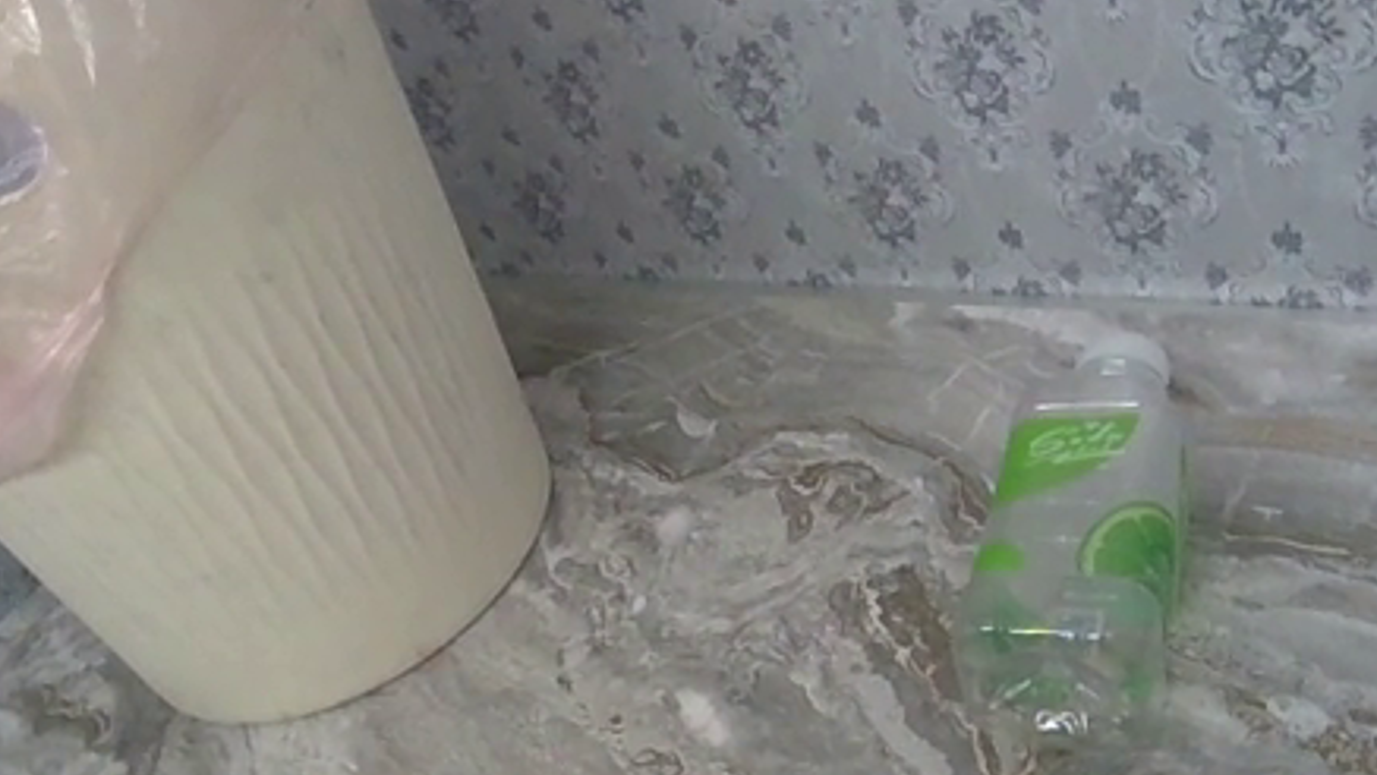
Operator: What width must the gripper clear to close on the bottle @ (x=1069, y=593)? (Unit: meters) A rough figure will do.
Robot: roughly 0.05 meters
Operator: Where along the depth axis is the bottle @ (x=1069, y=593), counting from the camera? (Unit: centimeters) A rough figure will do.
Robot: roughly 35 centimeters
